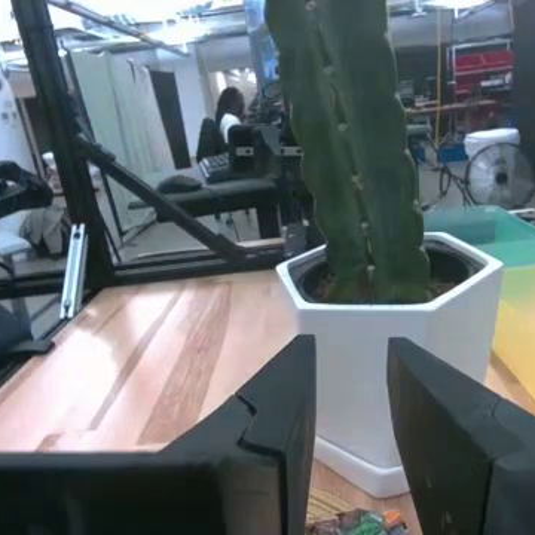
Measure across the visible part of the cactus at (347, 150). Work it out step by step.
Actual size ≈ 6.0 cm
Edges: (304, 158), (406, 140)
Size in the image = √((406 - 304)² + (158 - 140)²) = 104 px
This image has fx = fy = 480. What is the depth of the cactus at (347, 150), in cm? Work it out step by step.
Distance from the camera = focal length · actual size / size in the image = 480 · 6.0 / 104 = 27.7 cm
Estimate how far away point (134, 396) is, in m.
0.45
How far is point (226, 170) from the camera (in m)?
1.28
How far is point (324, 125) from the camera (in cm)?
27.3
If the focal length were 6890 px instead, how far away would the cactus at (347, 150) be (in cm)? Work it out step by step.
Distance from the camera = focal length · actual size / size in the image = 6890 · 6.0 / 104 = 397.5 cm
